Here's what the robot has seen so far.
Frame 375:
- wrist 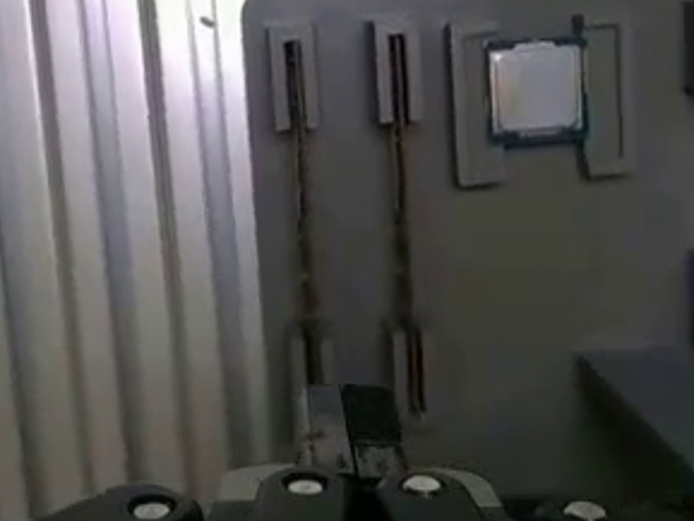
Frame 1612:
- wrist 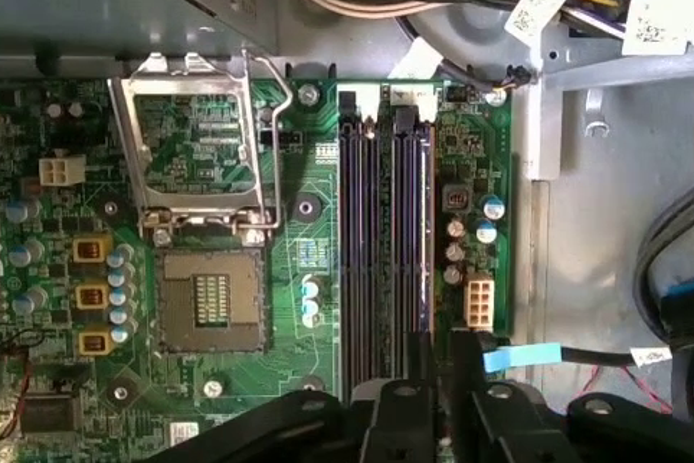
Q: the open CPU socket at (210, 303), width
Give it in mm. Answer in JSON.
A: {"estimate_mm": 41}
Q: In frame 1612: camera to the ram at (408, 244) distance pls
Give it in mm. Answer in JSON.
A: {"estimate_mm": 219}
